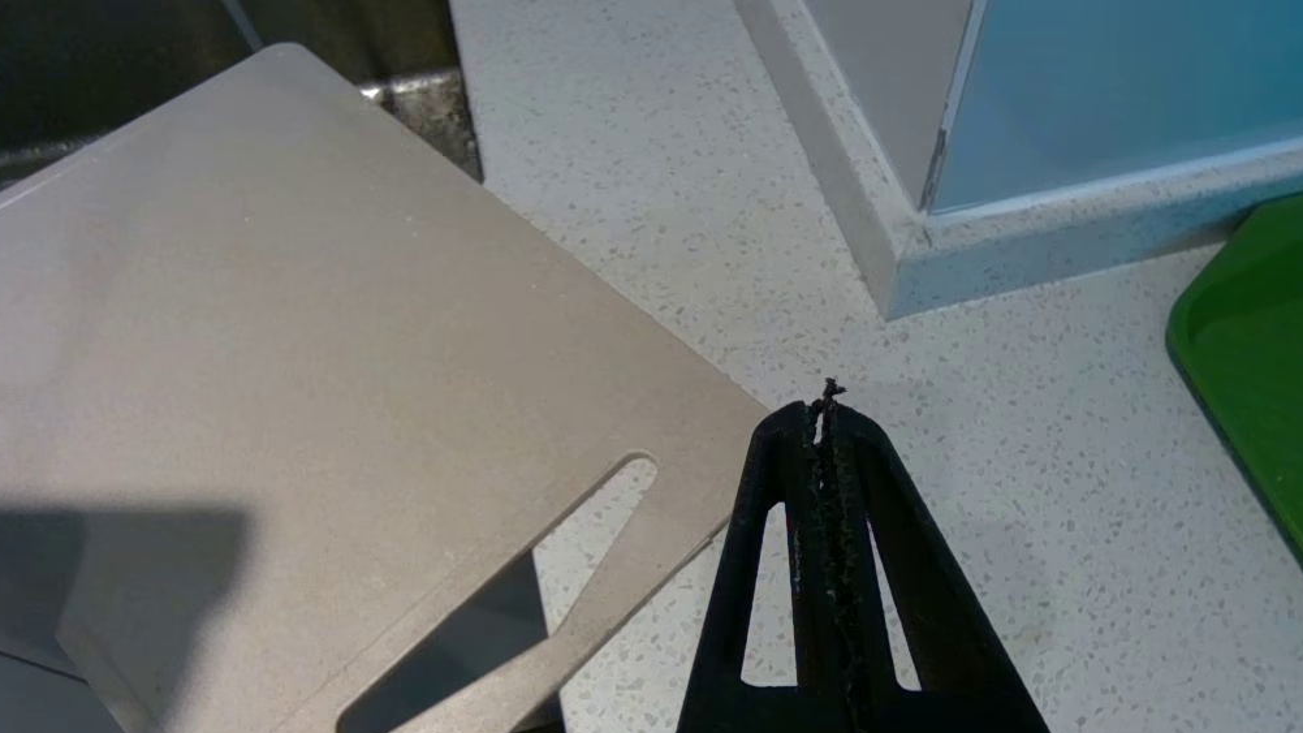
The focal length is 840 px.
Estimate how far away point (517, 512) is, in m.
0.33
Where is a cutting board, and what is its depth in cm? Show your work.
Location: (293, 418)
Endpoints: (58, 633), (502, 203)
Apparent size = √((502 - 58)² + (633 - 203)²) = 618 px
True size ≈ 24.8 cm
Distance from the camera = focal length · true size / apparent size = 840 · 24.8 / 618 = 33.7 cm
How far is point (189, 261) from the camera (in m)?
0.38
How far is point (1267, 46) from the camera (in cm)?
30.8
